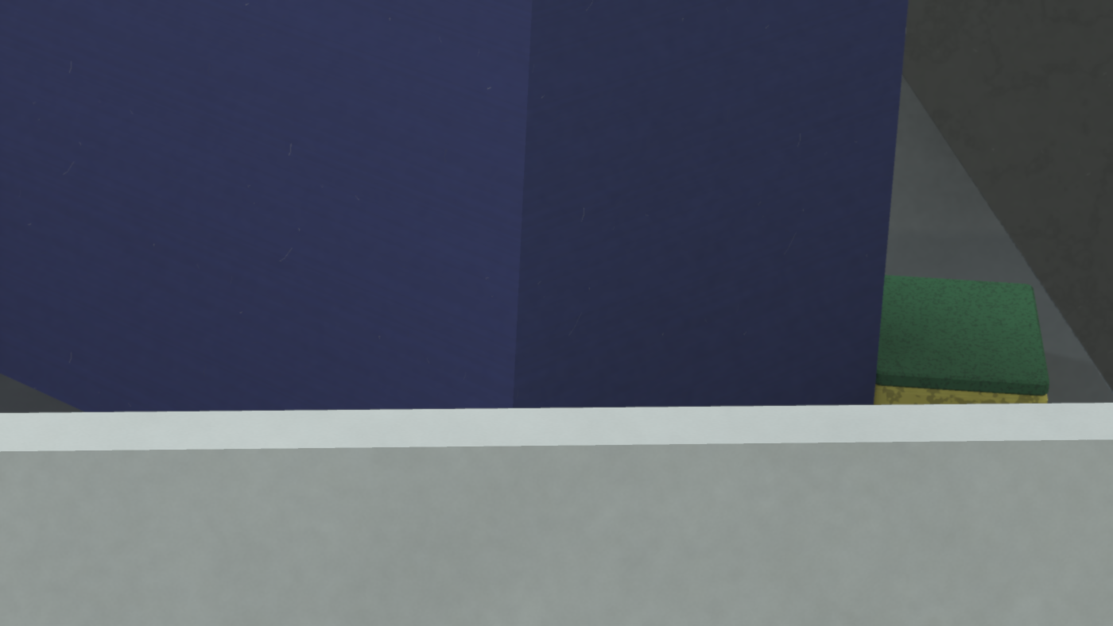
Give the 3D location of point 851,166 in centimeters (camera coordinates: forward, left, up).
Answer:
(137.8, -10.5, 5.2)

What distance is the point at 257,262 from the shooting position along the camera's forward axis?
1.342 meters

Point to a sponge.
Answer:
(959,343)

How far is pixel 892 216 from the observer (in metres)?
1.661

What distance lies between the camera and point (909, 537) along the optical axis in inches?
33.55

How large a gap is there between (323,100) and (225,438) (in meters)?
0.481

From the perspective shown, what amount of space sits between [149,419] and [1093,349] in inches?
95.67

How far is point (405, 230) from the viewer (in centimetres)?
128.7

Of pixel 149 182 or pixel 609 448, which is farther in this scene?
pixel 149 182

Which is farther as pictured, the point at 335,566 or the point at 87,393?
the point at 87,393

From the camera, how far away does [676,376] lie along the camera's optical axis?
1.336m

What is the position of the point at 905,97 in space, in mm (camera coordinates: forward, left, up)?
(1810, -163, 101)

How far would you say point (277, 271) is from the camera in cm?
133.6

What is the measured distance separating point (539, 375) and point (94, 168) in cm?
20.8

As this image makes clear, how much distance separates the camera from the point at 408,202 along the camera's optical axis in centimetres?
128.2

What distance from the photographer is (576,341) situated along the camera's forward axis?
128.8 cm

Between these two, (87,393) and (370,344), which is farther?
(87,393)

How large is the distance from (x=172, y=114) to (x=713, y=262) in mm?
196
